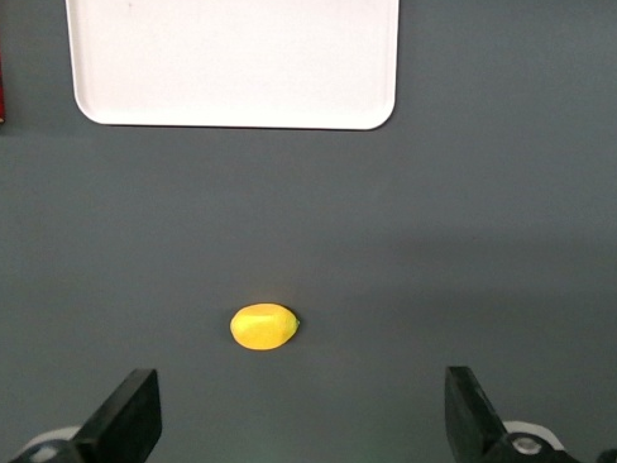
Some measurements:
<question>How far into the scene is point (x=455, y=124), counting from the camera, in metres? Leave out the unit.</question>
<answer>0.565</answer>
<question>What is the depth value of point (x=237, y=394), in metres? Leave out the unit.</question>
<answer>0.679</answer>
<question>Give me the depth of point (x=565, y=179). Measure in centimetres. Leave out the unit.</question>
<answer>56.9</answer>
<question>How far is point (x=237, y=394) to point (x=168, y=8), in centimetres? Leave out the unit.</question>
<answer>49.5</answer>
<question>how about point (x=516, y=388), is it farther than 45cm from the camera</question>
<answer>yes</answer>
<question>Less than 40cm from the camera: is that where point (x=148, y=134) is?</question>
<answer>no</answer>
